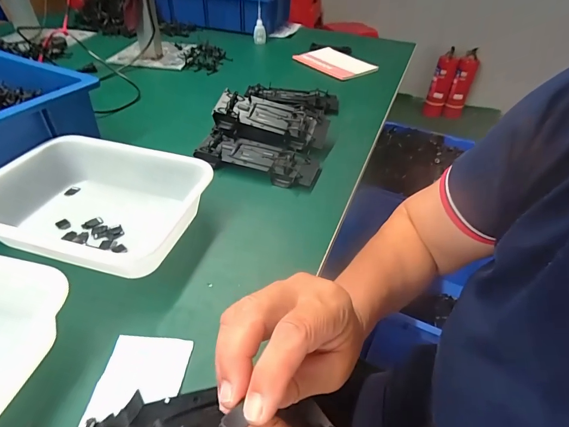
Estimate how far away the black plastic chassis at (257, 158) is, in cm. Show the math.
Endpoints: (200, 144), (317, 177)
Physical size ≈ 19.5 cm
Size in the image = √((317 - 200)² + (177 - 144)²) = 122 px
Focal length ≈ 340 px
Distance from the camera = focal length · physical size / size in the image = 340 · 19.5 / 122 = 54.3 cm
